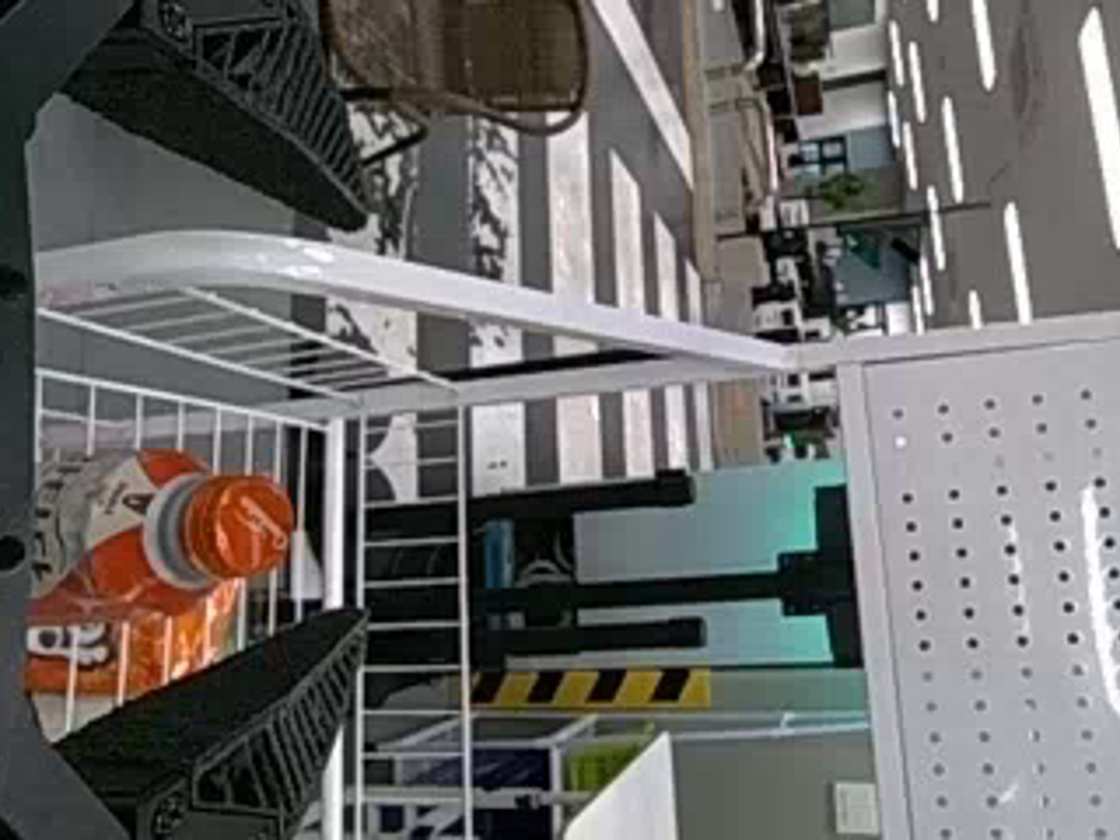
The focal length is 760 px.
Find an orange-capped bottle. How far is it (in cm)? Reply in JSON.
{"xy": [155, 530], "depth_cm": 26.1}
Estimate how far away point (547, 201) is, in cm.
361.9
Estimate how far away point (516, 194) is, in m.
3.279
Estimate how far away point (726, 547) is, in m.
2.193
